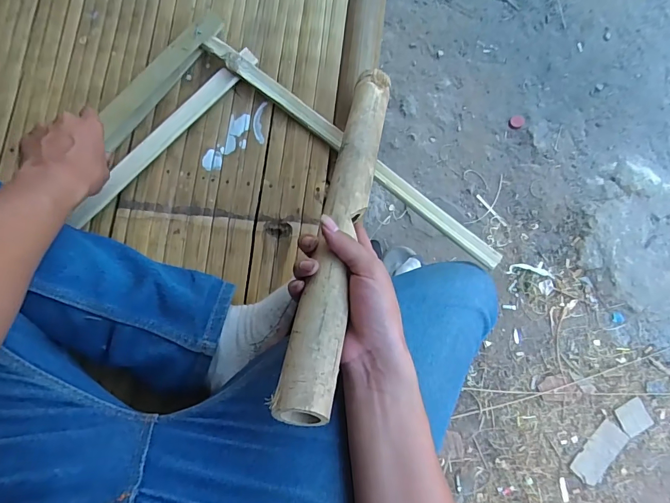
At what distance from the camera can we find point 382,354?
31.9cm

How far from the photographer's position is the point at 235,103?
20.77 inches

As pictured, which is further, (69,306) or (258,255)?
(258,255)

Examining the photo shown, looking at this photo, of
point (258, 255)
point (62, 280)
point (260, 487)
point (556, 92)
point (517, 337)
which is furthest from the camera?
point (556, 92)

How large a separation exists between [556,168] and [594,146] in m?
0.14

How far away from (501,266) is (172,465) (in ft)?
3.35

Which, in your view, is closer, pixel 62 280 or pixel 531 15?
pixel 62 280

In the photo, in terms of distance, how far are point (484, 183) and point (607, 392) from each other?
2.179ft

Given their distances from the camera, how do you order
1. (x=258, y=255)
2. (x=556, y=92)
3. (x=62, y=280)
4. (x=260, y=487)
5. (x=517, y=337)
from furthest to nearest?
1. (x=556, y=92)
2. (x=517, y=337)
3. (x=258, y=255)
4. (x=62, y=280)
5. (x=260, y=487)

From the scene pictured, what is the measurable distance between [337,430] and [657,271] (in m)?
1.17

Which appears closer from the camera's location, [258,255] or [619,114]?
[258,255]

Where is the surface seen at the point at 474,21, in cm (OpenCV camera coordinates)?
(44.3, -72.9, 126.3)

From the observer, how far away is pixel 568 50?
4.067 ft

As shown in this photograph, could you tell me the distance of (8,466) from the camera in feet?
0.97

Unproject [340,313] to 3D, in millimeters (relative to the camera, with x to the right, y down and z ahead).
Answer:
(5, 49, 315)

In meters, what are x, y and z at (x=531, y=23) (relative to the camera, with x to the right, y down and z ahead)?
(0.624, -0.726, 1.266)

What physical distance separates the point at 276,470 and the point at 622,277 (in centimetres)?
114.6

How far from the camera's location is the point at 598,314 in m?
1.12

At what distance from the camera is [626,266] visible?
108.6 centimetres

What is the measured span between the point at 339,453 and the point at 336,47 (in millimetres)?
490

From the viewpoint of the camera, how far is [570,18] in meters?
1.27

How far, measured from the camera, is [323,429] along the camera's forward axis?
334 mm

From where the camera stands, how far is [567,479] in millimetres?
1050
